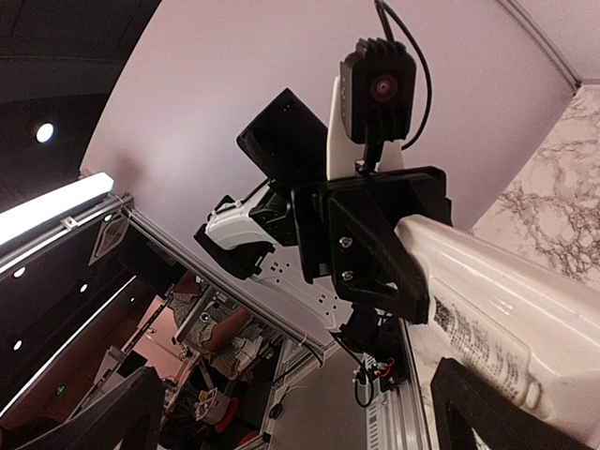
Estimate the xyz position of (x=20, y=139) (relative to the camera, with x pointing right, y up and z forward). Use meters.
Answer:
(-2.319, 0.709, 2.007)

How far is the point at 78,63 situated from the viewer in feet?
6.528

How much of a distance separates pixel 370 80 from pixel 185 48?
2.343 feet

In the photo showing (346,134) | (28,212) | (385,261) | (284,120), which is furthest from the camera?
(28,212)

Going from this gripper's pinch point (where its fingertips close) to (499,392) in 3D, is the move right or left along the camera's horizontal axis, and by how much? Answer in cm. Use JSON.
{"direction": "right", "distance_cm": 5.7}

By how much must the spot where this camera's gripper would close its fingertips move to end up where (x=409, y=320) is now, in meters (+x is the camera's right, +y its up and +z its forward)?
(0.047, 0.010, 0.033)

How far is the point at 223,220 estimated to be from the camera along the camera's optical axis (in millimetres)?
449

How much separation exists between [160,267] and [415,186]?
95.9 cm

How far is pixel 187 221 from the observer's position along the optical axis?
2.728 ft

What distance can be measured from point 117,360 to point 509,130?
4.178 m

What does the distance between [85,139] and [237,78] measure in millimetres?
3148

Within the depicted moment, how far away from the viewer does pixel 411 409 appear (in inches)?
18.09

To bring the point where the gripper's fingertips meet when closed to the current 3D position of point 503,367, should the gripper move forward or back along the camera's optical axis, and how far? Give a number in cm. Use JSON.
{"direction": "back", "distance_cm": 2.4}

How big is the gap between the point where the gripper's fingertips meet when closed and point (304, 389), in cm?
85.0

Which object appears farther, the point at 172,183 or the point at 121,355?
the point at 121,355

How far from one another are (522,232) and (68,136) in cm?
355.6

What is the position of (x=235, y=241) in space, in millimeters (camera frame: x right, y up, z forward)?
(-85, -28, 480)

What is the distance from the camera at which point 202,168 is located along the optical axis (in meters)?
0.778

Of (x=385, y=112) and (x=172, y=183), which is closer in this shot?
(x=385, y=112)

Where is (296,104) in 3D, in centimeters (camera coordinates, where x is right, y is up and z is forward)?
(0.3, 9.1, 23.8)

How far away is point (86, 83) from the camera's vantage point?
221.6cm

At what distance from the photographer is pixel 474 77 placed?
0.609m

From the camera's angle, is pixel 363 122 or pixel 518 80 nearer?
pixel 363 122

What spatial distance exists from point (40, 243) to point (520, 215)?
3.100 ft

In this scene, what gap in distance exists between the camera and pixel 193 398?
284.1cm

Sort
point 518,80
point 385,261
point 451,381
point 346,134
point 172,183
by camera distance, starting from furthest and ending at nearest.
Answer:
point 172,183 > point 518,80 > point 346,134 > point 385,261 > point 451,381

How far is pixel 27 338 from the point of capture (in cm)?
304.0
